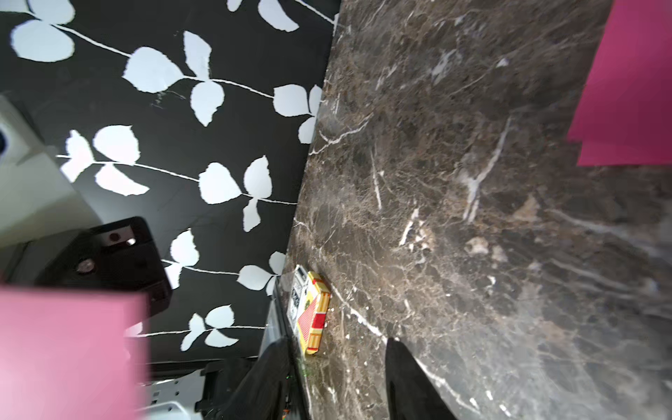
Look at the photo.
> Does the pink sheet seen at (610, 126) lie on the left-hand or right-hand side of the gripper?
right
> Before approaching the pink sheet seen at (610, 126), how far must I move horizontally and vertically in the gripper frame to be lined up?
right: 5.0 in / up: 2.9 in
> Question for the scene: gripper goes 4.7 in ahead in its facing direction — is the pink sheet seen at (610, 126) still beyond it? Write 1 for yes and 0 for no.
0
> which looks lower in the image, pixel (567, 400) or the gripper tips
pixel (567, 400)
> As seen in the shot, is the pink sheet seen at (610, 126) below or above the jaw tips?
above
